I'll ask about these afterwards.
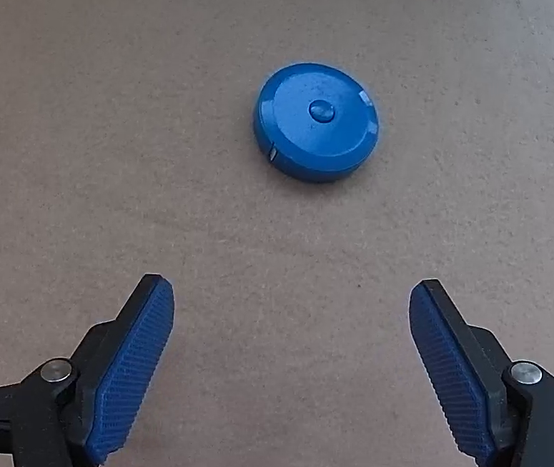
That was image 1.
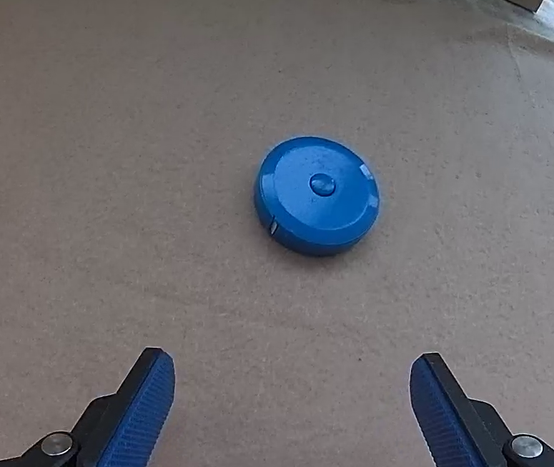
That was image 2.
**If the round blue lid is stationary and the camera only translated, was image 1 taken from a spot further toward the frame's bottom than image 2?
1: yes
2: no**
1

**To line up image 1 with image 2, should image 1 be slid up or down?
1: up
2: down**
2

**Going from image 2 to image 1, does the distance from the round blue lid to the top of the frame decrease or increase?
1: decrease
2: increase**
1

